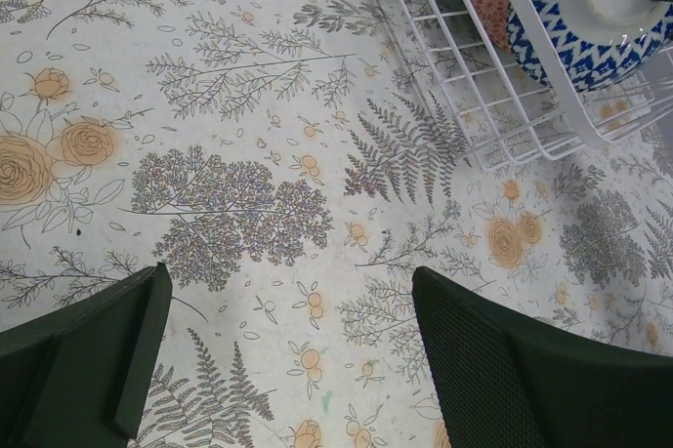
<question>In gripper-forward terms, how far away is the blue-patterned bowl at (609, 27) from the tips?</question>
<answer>20.5 cm</answer>
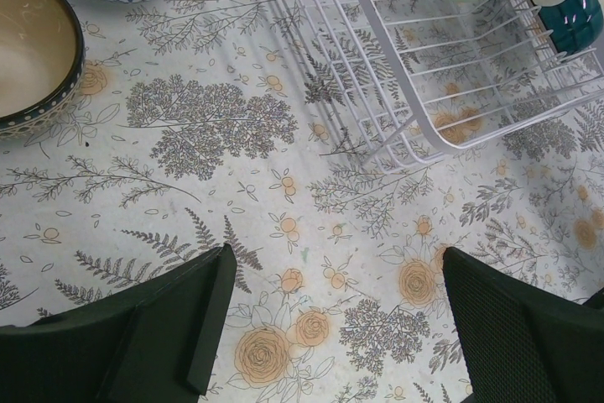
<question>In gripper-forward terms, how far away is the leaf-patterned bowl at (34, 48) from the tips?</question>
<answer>15.4 cm</answer>
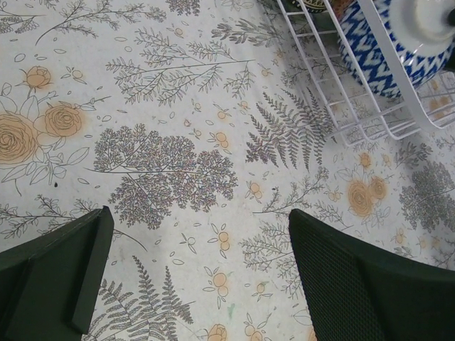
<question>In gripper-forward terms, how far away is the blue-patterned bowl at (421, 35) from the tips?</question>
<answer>18.4 cm</answer>
